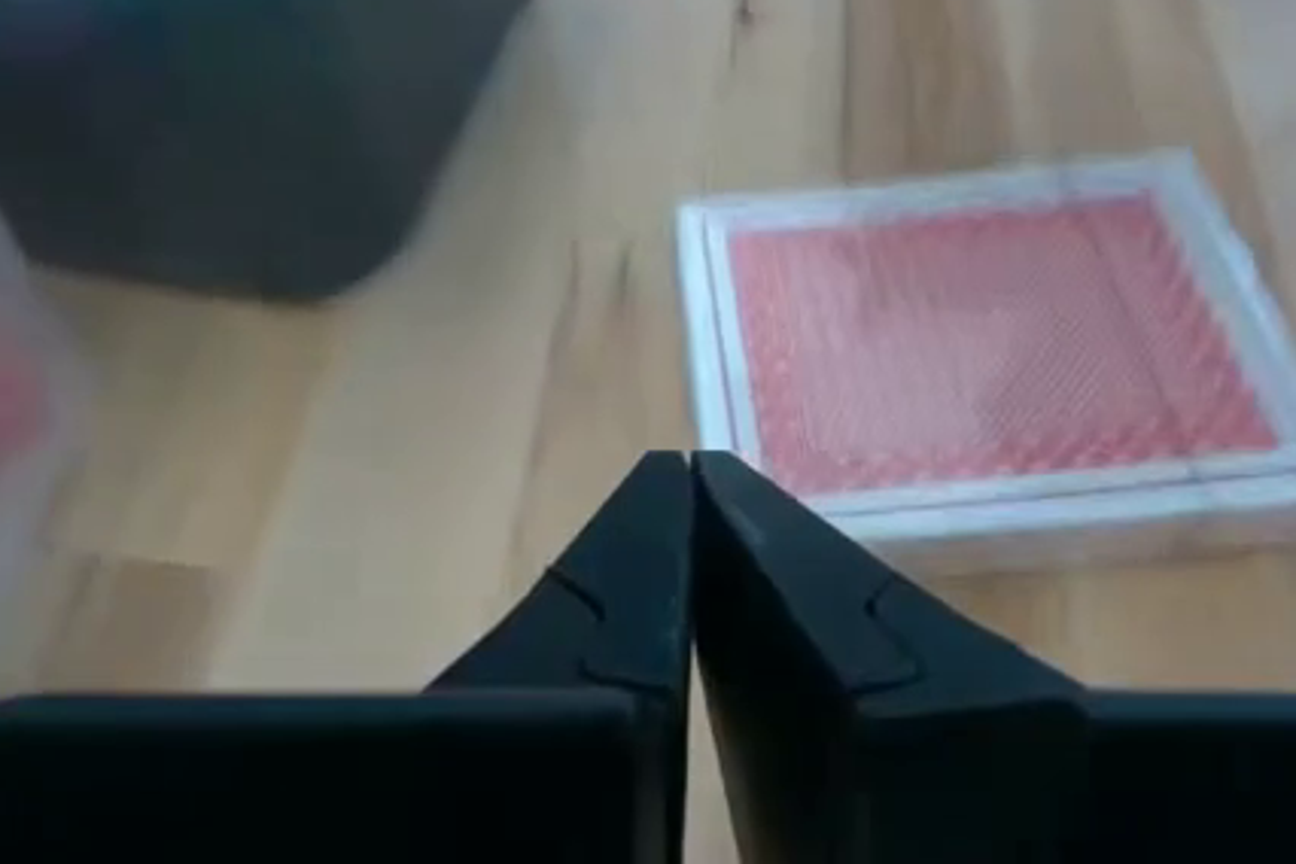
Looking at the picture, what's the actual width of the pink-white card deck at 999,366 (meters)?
0.092
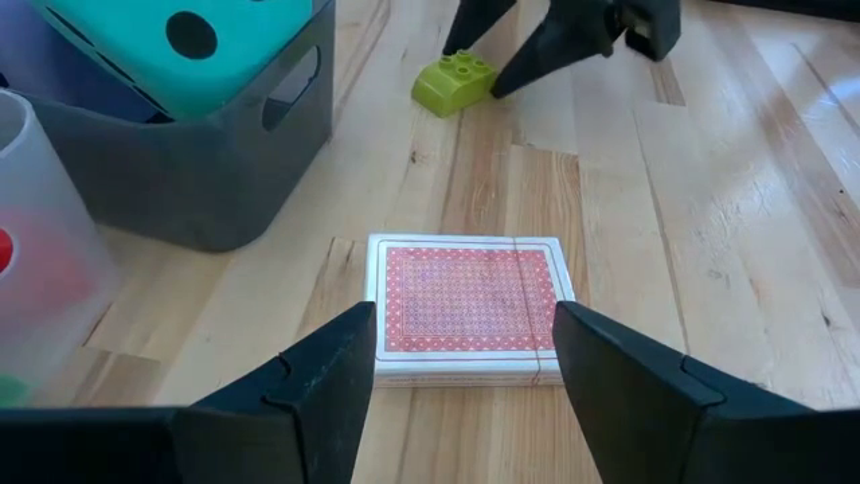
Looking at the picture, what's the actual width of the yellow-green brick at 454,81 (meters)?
0.036
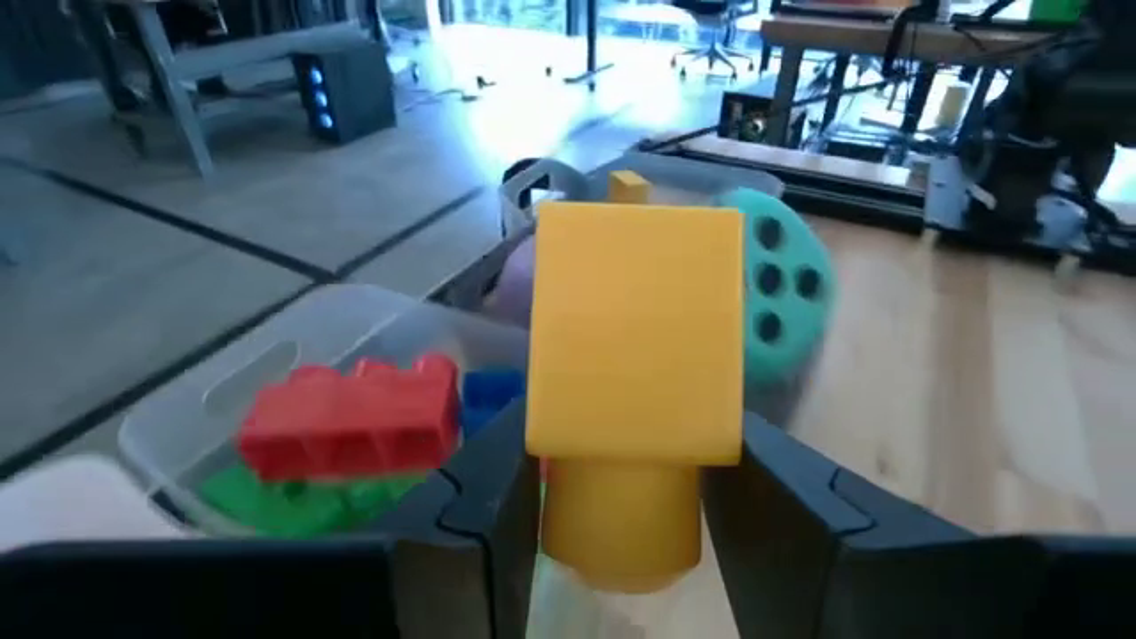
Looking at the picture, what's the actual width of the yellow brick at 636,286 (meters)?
0.031
